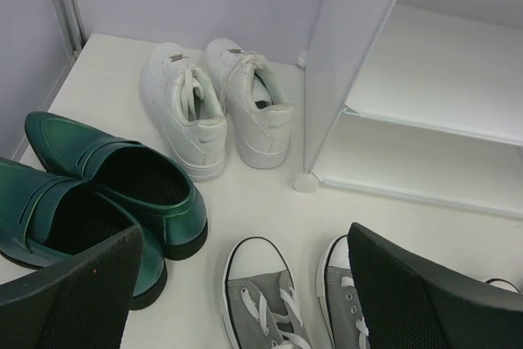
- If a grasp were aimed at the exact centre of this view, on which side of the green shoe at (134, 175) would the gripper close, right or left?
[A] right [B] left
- [A] right
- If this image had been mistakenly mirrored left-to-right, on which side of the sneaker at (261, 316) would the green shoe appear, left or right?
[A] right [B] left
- [A] right
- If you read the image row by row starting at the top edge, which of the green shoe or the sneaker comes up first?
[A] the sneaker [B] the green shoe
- [B] the green shoe
